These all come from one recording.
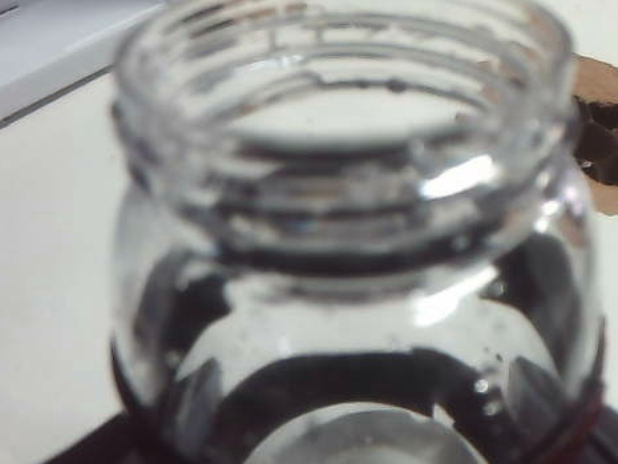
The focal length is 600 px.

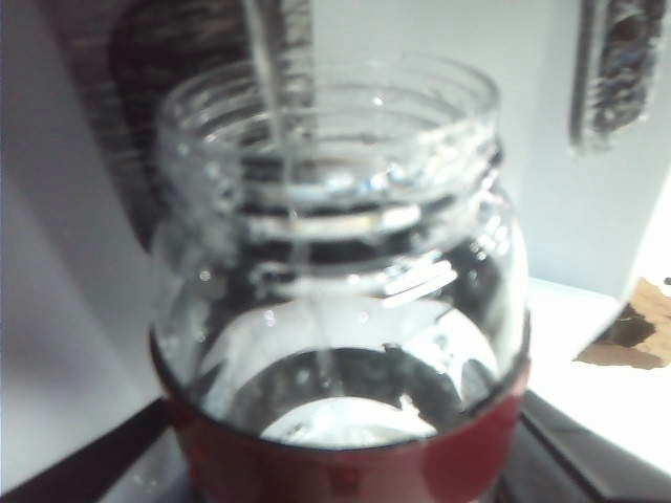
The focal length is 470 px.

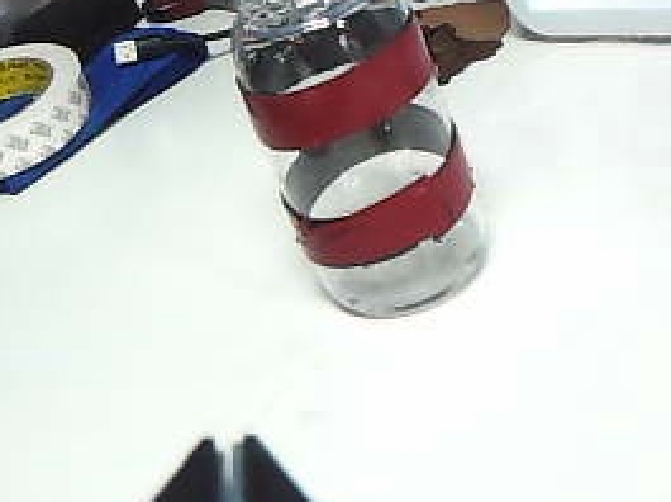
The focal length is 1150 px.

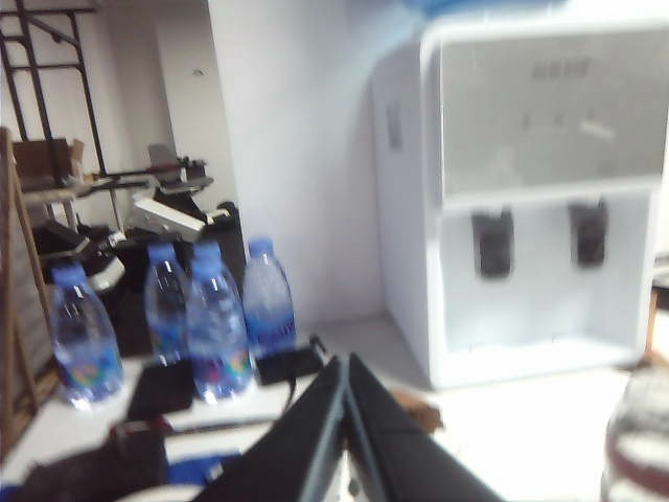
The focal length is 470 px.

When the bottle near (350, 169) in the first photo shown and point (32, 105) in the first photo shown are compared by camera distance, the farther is point (32, 105) in the first photo shown.
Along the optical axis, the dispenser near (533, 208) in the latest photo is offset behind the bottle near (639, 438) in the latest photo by 22.0 cm.
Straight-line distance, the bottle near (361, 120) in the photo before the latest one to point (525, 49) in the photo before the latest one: 21.4 cm.
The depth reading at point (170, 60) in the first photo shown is 29.8 cm.
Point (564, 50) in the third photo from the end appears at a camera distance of 20.9 cm.
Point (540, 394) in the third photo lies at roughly 35.8 cm from the camera.
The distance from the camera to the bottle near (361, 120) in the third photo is 36.7 cm.
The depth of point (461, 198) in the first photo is 22.1 cm.
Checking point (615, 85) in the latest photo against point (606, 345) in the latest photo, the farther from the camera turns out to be point (606, 345) in the latest photo.
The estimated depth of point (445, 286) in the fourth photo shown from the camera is 52.7 cm.
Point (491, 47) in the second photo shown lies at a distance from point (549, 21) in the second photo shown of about 3.0 cm.
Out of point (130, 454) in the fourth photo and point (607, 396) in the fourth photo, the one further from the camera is point (607, 396) in the fourth photo.
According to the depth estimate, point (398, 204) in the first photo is 22.5 cm from the camera.
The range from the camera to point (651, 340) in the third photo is 36.0 cm.
